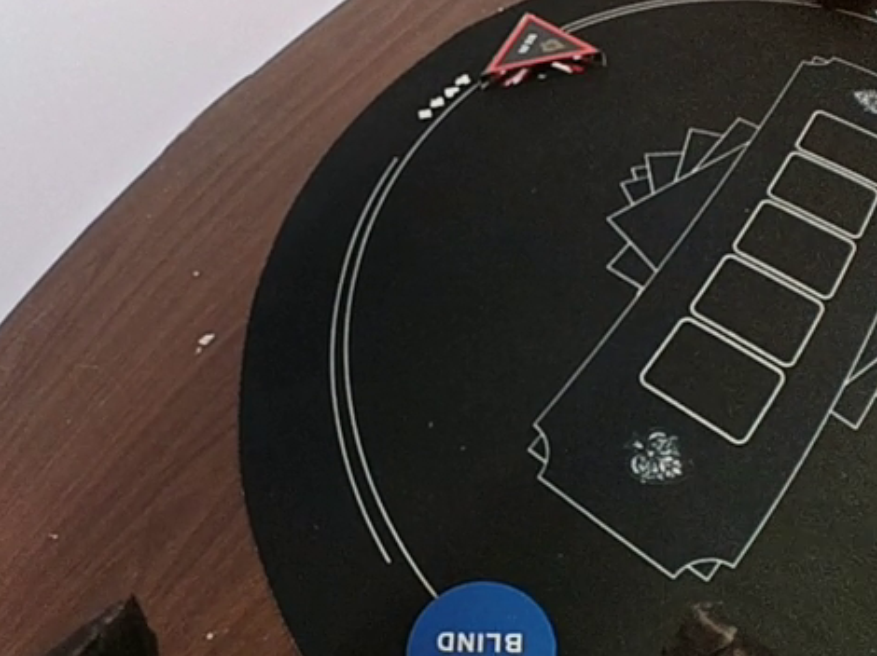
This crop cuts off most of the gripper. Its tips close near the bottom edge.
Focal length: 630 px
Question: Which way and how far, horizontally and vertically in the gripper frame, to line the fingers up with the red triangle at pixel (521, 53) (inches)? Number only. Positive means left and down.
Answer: (-2.4, -3.6)

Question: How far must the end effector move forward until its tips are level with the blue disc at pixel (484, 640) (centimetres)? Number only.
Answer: 6.2

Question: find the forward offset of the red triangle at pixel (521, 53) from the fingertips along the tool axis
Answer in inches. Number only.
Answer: 11.5

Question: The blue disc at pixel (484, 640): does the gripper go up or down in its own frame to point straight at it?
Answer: down

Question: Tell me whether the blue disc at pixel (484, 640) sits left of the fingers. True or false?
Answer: False.

